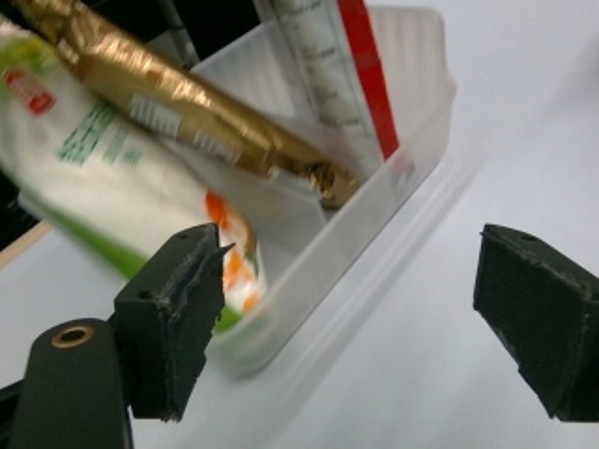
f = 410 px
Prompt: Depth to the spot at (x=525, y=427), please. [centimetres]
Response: 16.2 centimetres

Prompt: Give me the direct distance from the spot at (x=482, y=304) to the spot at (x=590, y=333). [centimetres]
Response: 3.2 centimetres

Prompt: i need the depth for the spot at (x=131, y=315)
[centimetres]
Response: 6.8 centimetres

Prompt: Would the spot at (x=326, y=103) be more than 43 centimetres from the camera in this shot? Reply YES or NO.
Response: NO

